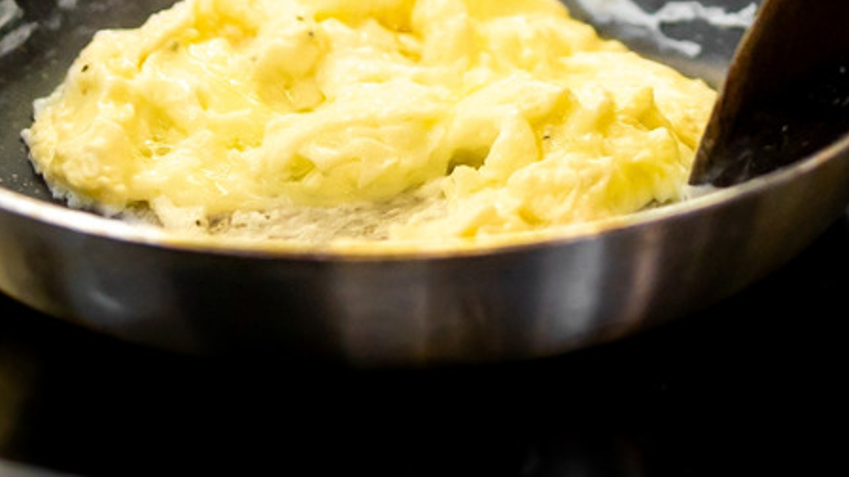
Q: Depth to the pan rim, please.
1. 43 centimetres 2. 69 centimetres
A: 1. 43 centimetres
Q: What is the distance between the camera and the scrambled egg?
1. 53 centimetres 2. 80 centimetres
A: 1. 53 centimetres
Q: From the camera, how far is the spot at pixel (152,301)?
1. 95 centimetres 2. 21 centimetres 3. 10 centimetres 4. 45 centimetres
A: 4. 45 centimetres
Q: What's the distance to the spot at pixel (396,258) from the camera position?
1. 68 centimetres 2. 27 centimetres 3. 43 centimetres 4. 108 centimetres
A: 3. 43 centimetres
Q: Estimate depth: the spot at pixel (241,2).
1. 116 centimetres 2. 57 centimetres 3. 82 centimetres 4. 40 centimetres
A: 2. 57 centimetres
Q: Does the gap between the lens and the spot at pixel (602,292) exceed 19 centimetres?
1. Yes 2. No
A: 1. Yes
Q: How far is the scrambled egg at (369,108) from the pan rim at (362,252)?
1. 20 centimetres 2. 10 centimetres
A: 2. 10 centimetres
